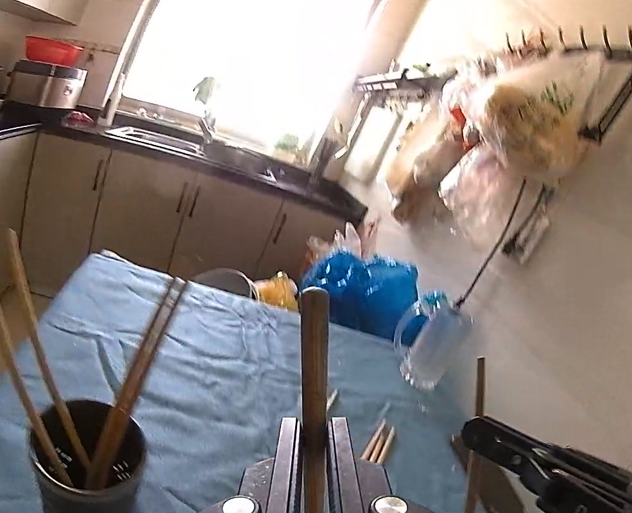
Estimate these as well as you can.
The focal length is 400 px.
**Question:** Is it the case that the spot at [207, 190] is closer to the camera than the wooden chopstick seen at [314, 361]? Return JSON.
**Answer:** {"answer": false}

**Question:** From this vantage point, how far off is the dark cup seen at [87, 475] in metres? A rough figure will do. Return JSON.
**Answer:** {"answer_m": 0.2}

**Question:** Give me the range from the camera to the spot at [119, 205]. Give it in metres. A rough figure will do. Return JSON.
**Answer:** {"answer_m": 1.5}

